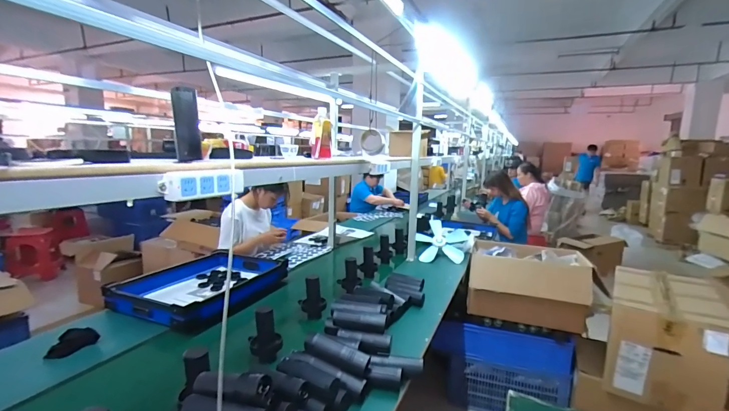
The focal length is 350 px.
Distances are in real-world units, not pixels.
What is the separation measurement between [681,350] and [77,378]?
2.091m

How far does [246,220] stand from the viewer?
2140 mm

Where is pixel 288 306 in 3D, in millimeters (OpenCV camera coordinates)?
(-412, 547, 1908)

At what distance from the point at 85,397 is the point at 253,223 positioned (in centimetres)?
127.0

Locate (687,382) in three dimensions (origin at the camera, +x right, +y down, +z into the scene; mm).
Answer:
(1254, 688, 1374)

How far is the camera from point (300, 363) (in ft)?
3.026

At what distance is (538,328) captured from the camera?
1.803m

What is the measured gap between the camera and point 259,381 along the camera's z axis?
0.705 metres

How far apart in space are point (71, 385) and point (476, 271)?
5.405 ft

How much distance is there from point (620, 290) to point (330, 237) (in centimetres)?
160.4

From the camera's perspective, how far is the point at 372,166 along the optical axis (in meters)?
1.525

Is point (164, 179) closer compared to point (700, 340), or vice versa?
point (164, 179)

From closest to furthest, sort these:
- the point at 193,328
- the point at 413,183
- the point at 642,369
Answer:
the point at 193,328, the point at 642,369, the point at 413,183

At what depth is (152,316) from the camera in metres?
1.319

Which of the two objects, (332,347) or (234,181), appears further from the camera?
(332,347)

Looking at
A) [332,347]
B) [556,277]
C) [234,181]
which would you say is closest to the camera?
[234,181]

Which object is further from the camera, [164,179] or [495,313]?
[495,313]

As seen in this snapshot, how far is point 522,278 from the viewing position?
1.815 meters

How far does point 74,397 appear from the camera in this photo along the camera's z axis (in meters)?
0.991

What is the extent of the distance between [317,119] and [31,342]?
119.3 cm

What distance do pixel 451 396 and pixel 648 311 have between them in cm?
108.1

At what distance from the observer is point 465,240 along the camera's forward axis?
2281 millimetres

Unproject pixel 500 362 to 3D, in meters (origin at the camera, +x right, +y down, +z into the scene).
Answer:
(0.724, 0.833, 1.876)
